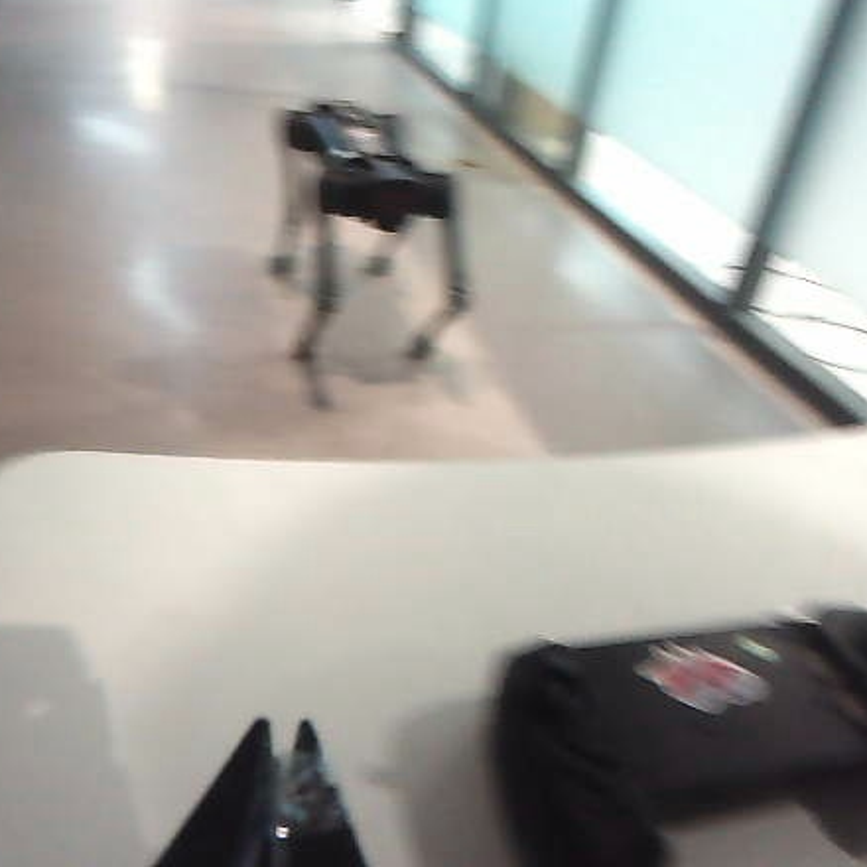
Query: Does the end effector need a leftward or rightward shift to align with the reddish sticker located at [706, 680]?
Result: Right.
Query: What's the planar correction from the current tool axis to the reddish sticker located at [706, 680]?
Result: Right 16.3 centimeters, down 23.3 centimeters.
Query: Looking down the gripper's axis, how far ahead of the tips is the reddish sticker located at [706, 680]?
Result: 23.3 centimeters.
